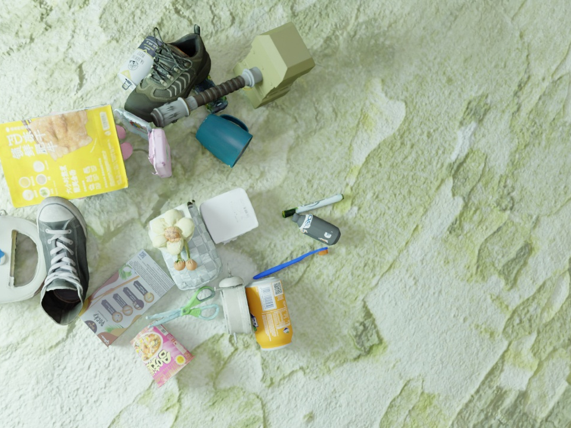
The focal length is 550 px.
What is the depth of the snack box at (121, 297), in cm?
113.1
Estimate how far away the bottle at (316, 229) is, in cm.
119.9
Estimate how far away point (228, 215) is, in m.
1.14
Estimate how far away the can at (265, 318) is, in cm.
114.9
